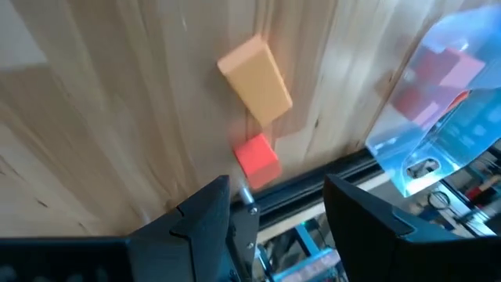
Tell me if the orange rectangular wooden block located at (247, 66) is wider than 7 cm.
No
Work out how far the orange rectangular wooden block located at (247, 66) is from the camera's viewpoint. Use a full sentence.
The orange rectangular wooden block located at (247, 66) has a depth from the camera of 15.0 cm.
